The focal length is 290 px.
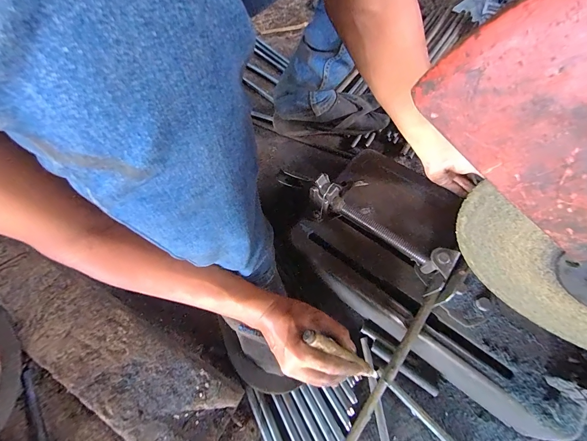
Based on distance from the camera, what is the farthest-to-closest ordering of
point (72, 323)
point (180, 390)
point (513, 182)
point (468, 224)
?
point (72, 323), point (180, 390), point (468, 224), point (513, 182)

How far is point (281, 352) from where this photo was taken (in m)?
0.337

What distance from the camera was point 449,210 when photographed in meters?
0.504

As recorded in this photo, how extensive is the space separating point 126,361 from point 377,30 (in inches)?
21.15

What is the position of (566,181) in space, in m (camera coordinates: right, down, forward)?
(0.134, -0.019, 0.141)

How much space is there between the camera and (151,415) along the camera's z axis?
386 millimetres

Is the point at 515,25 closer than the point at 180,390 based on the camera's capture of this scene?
Yes

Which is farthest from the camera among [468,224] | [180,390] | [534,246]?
[180,390]

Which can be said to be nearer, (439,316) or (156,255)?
(156,255)

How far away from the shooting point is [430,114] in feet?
0.549

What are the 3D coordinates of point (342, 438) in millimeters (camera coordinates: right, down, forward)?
(68, 303, 402)

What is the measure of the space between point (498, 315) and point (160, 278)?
17.87 inches

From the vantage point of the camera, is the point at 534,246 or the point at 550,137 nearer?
the point at 550,137

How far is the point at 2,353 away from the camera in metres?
0.435

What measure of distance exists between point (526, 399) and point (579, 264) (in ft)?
0.916

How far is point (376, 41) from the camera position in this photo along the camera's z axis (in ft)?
1.072

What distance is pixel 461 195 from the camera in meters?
0.502

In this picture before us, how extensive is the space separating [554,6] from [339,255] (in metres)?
0.386

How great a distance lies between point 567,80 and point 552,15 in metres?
0.026

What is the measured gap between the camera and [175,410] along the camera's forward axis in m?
0.389

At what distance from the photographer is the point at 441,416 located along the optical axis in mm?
416

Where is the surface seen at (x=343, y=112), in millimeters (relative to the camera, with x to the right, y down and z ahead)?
(107, -229, 615)

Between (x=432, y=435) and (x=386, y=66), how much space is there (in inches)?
19.37
